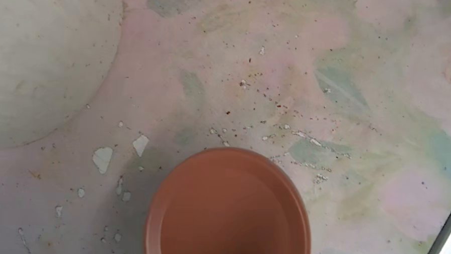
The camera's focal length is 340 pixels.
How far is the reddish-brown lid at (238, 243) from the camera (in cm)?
16.9
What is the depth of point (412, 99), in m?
0.27
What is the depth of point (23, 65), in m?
0.21
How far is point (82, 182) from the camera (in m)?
0.29
